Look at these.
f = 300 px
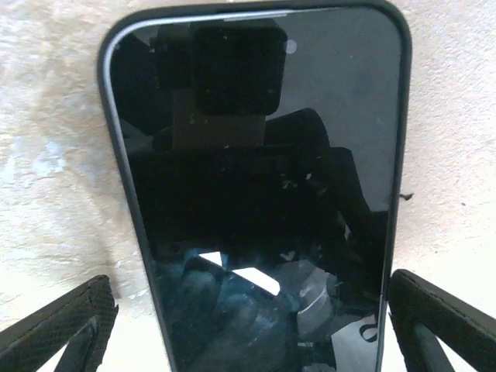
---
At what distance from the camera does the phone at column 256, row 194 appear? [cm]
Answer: 8.5
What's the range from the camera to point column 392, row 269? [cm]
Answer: 10.6
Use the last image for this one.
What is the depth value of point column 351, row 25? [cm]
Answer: 7.2
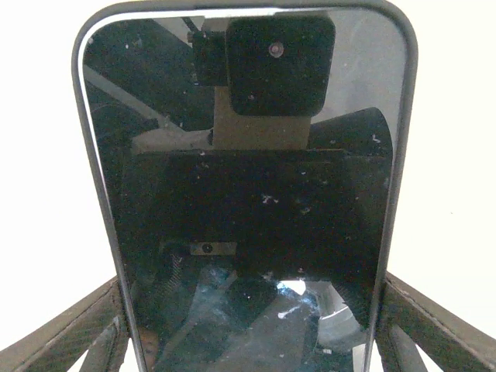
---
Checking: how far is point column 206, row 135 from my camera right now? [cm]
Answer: 7.6
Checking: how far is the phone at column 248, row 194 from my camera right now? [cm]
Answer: 8.0
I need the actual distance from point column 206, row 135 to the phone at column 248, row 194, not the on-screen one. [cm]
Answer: 1.9
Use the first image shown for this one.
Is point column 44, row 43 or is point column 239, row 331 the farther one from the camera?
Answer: point column 239, row 331
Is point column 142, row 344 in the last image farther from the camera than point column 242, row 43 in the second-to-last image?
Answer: yes
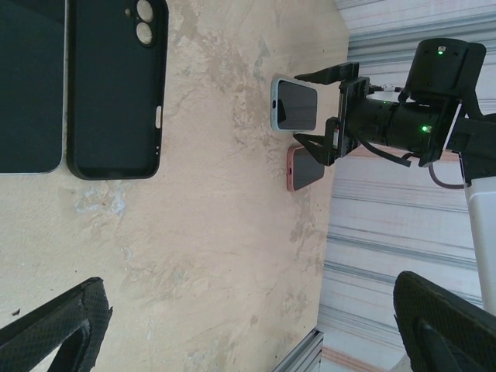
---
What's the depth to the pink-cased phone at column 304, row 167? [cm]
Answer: 53.2
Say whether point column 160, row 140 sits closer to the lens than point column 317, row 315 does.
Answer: yes
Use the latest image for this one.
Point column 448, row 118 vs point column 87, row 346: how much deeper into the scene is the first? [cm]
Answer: 26.0
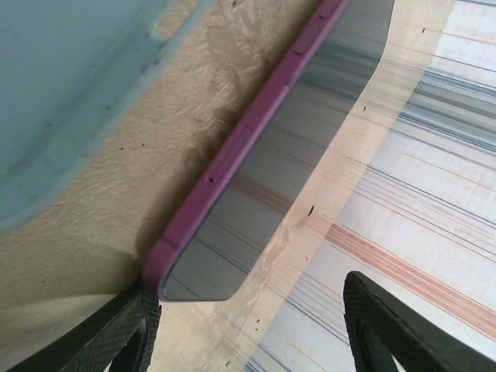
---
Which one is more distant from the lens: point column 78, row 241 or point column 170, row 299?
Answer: point column 170, row 299
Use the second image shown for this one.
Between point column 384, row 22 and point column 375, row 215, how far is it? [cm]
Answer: 4.6
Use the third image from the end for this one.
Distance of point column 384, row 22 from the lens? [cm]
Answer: 6.7
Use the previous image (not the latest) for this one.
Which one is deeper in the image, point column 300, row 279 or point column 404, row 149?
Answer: point column 300, row 279
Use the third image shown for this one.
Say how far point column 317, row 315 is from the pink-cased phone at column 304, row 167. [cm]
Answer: 40.3
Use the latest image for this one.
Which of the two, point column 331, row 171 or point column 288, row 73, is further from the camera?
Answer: point column 331, row 171
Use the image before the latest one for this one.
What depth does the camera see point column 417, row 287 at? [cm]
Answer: 8.0
